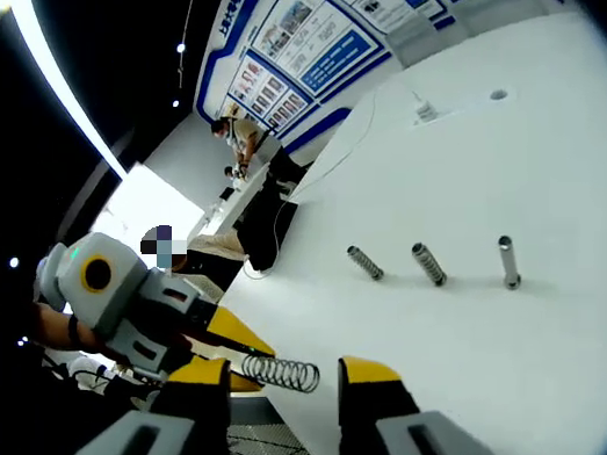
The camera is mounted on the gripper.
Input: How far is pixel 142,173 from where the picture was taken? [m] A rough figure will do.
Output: The camera is 3.66 m from pixel 142,173.
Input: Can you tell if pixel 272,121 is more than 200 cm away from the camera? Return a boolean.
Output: true
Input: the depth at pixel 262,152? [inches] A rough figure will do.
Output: Around 92 in.
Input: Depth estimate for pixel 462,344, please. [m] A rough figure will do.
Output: That's 0.16 m.
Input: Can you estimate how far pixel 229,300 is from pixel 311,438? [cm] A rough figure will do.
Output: About 52 cm apart.
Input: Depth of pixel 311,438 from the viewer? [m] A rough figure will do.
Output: The depth is 0.19 m.
